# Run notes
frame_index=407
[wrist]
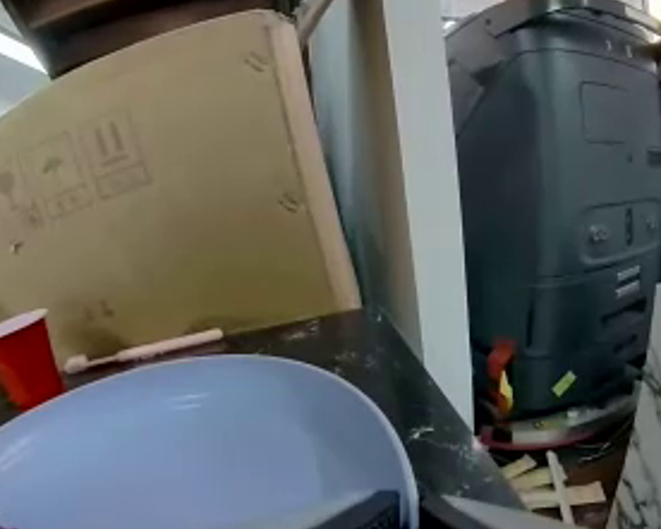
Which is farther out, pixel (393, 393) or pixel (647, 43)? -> That's pixel (647, 43).
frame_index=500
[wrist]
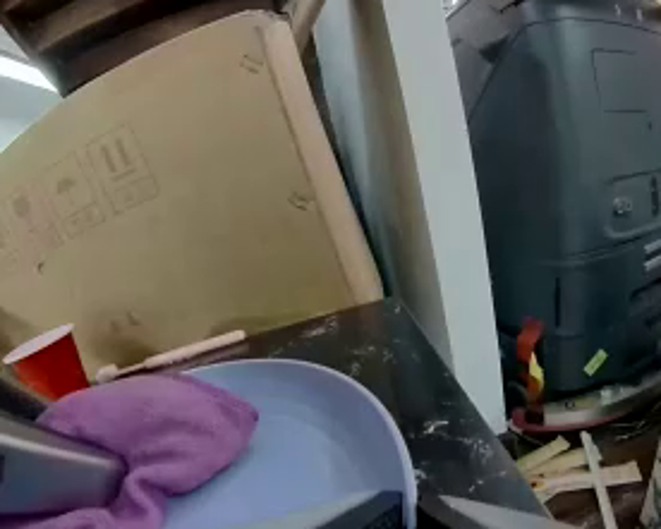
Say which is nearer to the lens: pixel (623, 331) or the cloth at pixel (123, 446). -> That's the cloth at pixel (123, 446).
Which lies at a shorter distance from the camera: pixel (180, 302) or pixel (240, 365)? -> That's pixel (240, 365).
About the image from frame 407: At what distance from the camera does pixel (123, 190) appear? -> Somewhere near 32.3 cm.
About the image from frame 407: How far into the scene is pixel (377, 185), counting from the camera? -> It's about 76.1 cm away.
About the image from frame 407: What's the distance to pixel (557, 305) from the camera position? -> Its depth is about 65.9 cm.
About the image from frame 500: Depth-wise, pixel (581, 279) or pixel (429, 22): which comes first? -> Closer: pixel (429, 22)
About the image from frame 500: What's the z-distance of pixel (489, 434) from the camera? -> I'd say 14.8 cm.
